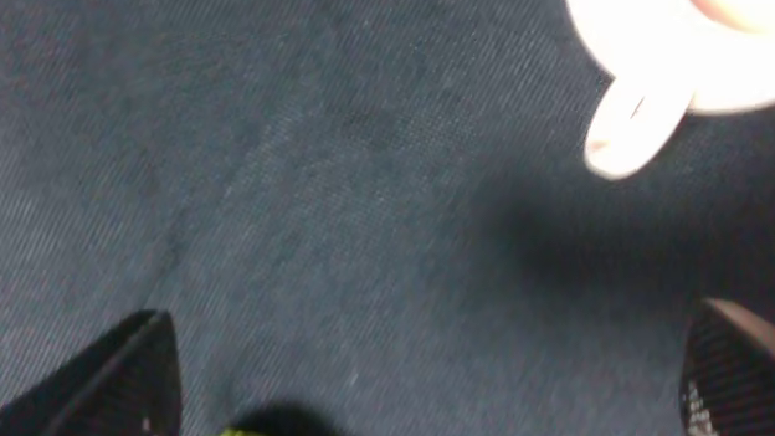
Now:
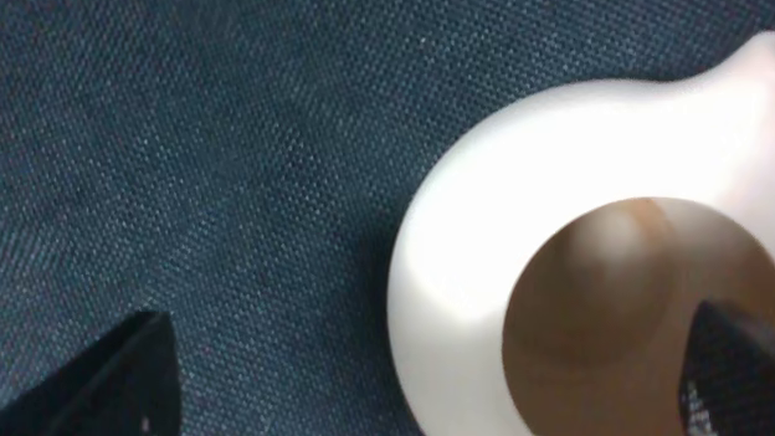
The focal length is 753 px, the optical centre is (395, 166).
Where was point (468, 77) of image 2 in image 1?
out of view
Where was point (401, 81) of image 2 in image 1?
out of view
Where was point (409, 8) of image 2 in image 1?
out of view
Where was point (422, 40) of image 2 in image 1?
out of view
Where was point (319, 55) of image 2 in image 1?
out of view
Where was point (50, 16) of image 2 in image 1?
out of view
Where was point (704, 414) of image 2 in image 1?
on the gripper
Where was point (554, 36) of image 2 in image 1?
out of view
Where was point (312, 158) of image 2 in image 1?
out of view
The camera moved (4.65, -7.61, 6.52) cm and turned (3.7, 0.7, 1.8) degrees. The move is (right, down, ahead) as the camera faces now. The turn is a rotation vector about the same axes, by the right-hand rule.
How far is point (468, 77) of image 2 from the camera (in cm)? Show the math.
Same point in image 1: out of view, so can't triangulate
Depth ≈ 17.2 cm
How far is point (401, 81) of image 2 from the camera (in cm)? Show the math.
Same point in image 1: out of view, so can't triangulate
Depth ≈ 17.3 cm
